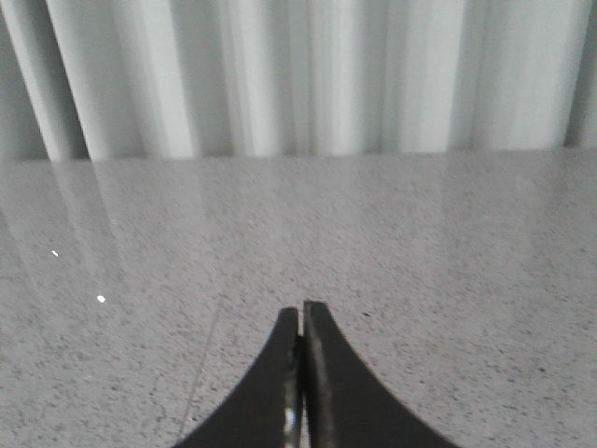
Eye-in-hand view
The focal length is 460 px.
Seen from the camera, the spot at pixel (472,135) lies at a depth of seven hundred one millimetres.
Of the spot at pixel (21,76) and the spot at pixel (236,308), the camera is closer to the spot at pixel (236,308).
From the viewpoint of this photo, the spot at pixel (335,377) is eighty millimetres away.
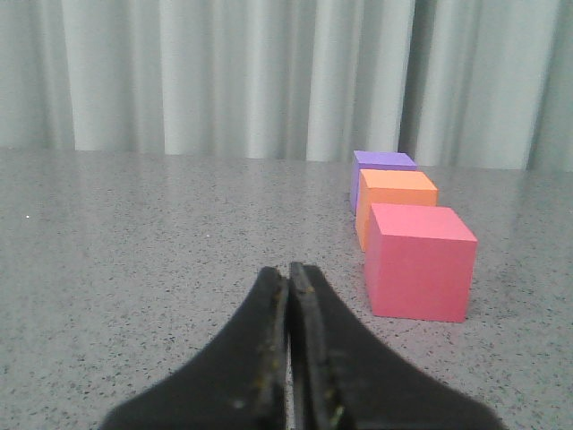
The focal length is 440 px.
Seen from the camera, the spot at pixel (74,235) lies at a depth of four hundred four millimetres.
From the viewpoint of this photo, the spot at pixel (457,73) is six hundred eighty-seven millimetres away.
